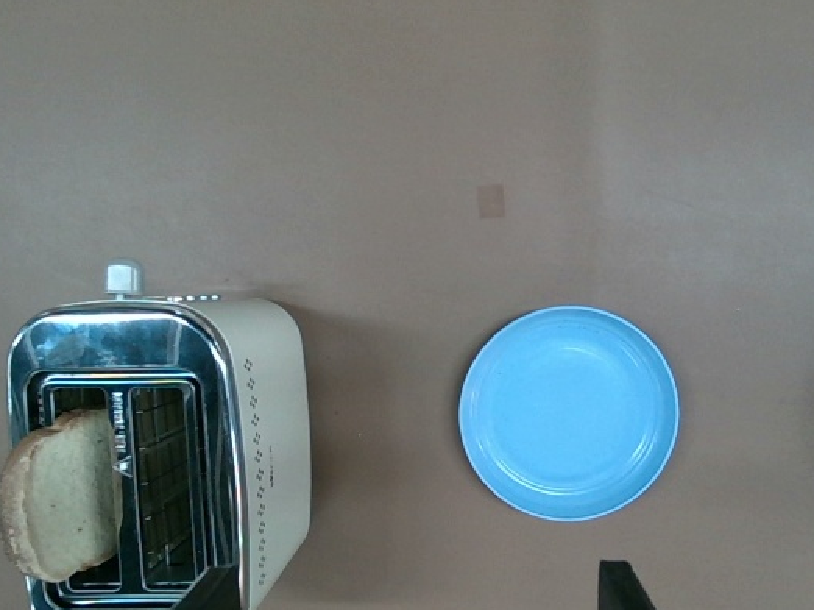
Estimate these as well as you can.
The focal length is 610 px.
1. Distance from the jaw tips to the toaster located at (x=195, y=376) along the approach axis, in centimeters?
approximately 22.8cm
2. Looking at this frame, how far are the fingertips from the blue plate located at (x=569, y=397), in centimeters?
approximately 41.4cm
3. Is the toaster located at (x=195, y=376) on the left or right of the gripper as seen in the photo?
left
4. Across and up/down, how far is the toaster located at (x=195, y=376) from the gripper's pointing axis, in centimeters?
16.2cm left, 2.4cm up
